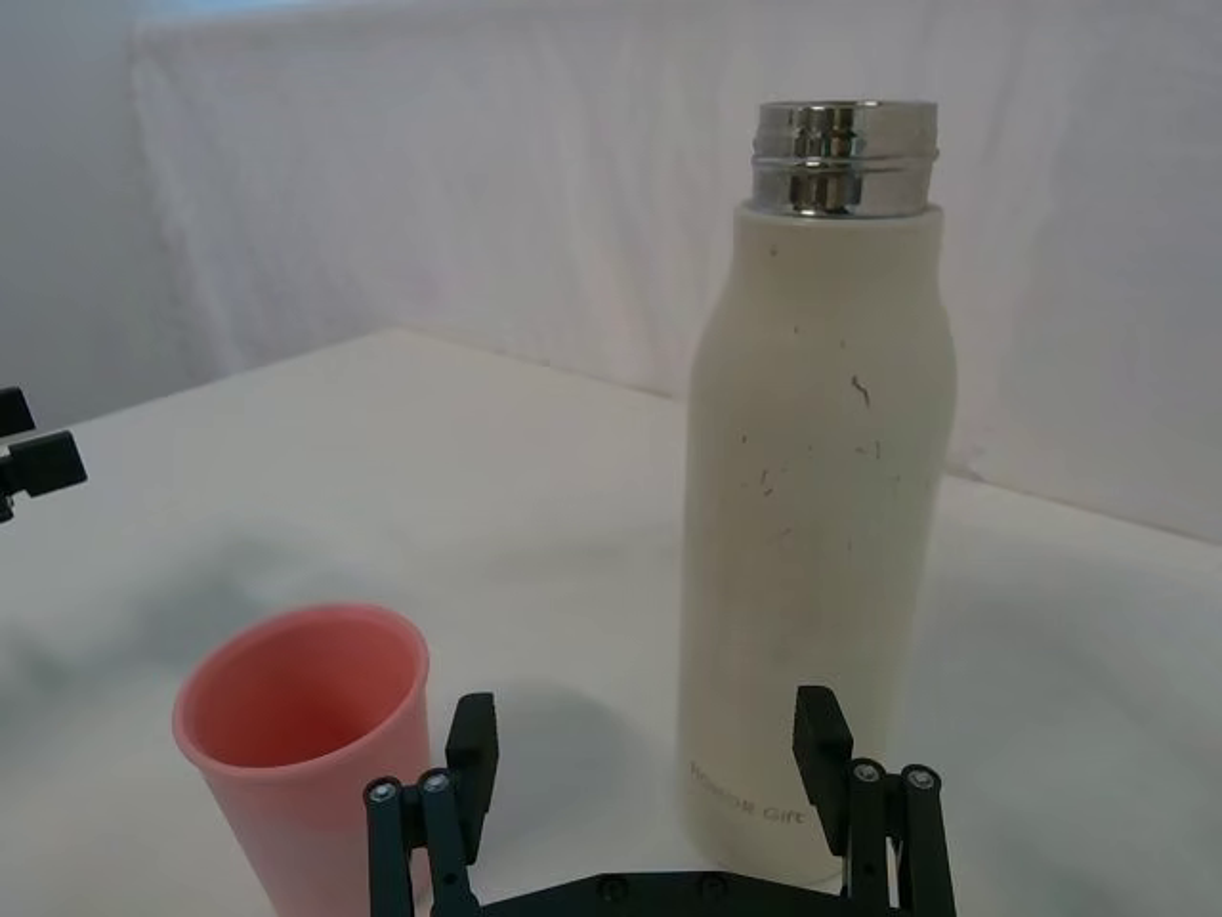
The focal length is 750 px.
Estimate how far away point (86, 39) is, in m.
0.87
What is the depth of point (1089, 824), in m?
0.25
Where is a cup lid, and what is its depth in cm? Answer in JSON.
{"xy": [316, 734], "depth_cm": 24.9}
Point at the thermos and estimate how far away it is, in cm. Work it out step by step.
Pixel: (816, 533)
Endpoints: (687, 474), (933, 502)
Size in pixels = √((933 - 687)² + (502 - 474)²) = 248 px
True size ≈ 6.1 cm
Distance from the camera = focal length · true size / size in pixels = 750 · 6.1 / 248 = 18.4 cm
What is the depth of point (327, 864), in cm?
19.9
